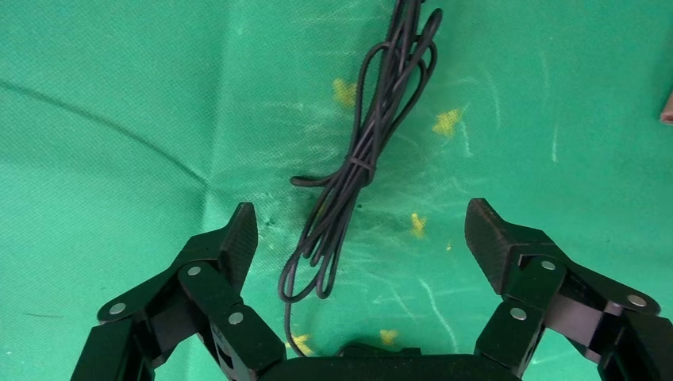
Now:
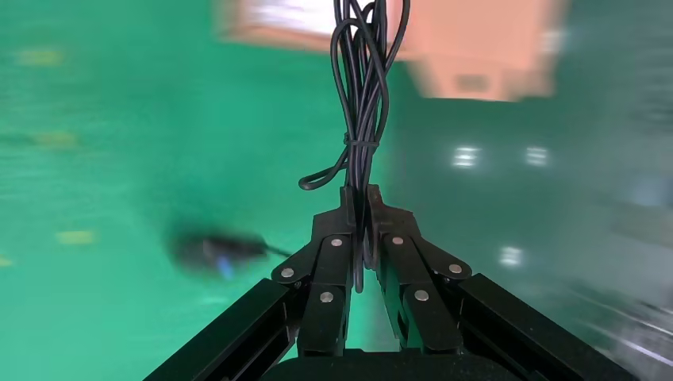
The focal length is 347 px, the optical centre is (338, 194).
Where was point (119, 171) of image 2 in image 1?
[423, 271]
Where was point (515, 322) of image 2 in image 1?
on the gripper
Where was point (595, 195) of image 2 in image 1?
out of view
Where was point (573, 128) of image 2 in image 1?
out of view
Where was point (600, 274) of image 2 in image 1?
out of view
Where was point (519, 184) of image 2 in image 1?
out of view
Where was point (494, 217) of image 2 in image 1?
out of view
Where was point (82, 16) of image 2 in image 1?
[464, 77]
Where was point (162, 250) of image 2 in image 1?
hidden
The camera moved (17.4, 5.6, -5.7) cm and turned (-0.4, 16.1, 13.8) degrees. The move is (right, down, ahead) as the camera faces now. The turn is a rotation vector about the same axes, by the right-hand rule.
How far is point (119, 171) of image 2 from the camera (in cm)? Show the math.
In image 1: (423, 271)
Lens distortion: small
Without the rotation = (423, 271) rotated by (0.4, -16.1, -13.8) degrees = (340, 256)
Shift in x = 340 − 119 = 221 px
Pixels from centre = 340 − 338 = 2 px
Depth = (focal length × move right − pixels from centre × move ahead) ÷ shift = (347 × 17.4 − 2 × (-5.7)) ÷ 221 = (6037.8 − (-11.4)) ÷ 221 = 6049.2 ÷ 221 = 27.4 cm
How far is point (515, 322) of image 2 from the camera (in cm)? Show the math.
In image 1: it moves with the camera, so can't triangulate
Estimated depth ≈ 8.1 cm
